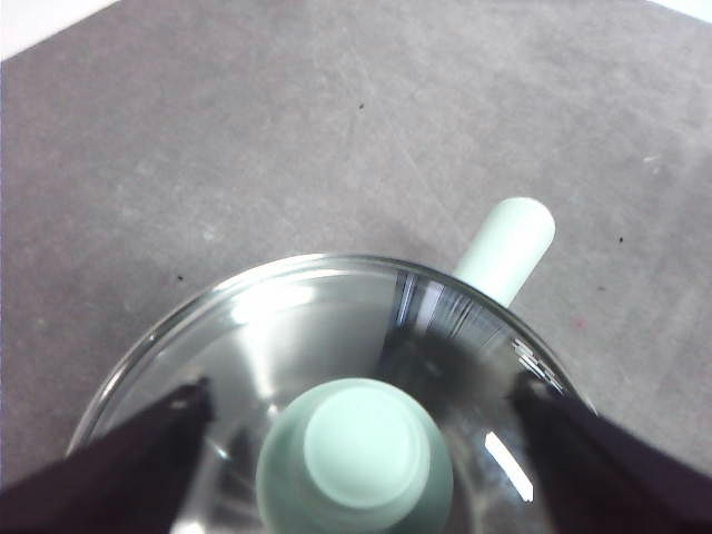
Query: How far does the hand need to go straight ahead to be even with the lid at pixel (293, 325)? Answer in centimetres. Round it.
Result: Roughly 4 cm.
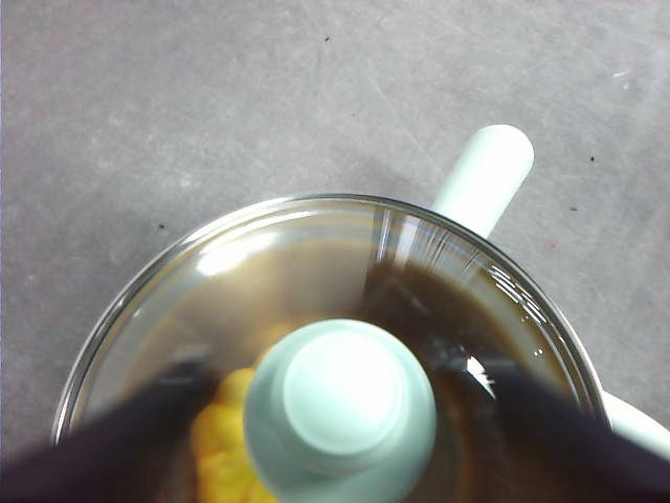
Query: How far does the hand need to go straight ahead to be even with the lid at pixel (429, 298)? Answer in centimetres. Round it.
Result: Roughly 4 cm.
